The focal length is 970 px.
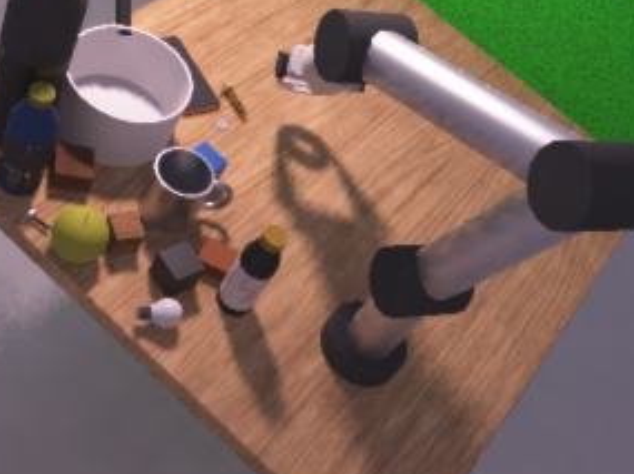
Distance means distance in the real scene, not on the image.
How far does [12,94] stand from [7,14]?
10.7 centimetres

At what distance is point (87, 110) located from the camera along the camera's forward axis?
118.5 centimetres

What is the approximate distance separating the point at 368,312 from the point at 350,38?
33.0cm

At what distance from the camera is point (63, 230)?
1.107 m

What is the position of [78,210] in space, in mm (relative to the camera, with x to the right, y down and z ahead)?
(-279, -31, 1121)

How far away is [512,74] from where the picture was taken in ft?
5.714

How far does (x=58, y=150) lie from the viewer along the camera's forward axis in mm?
1197

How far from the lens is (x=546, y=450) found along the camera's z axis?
7.816 ft

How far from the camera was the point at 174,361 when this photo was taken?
44.58 inches

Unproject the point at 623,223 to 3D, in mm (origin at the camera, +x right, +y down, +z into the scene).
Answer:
(266, -13, 882)

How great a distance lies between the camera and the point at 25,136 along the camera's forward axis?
42.73 inches

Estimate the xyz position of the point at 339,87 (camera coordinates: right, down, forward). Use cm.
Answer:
(2.6, -17.9, 116.4)

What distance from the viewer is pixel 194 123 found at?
1.362m

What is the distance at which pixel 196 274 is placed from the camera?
1169mm
